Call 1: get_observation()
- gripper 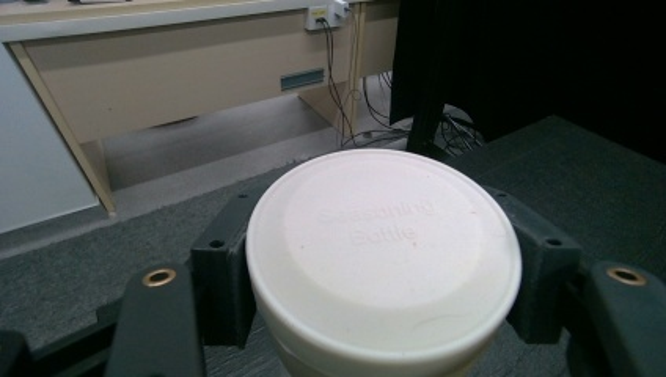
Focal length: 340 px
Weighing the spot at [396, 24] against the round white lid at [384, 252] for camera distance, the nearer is the round white lid at [384, 252].
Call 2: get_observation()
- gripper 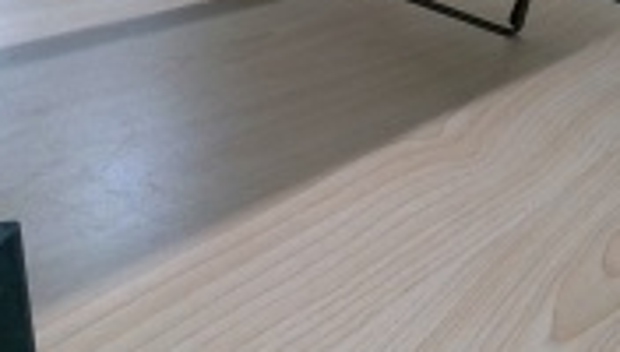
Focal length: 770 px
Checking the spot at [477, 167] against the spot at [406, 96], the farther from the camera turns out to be the spot at [406, 96].
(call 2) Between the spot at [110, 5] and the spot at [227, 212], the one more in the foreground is the spot at [227, 212].
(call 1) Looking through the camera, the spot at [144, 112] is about 1.28 meters away.
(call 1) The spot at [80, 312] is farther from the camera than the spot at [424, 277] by 1.08 meters.
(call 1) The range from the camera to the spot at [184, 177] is 1.69 meters.
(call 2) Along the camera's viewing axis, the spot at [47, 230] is 0.32 meters out.
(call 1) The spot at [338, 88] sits 1.63 meters from the camera.
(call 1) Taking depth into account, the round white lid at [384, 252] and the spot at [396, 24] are 1.63 meters apart.
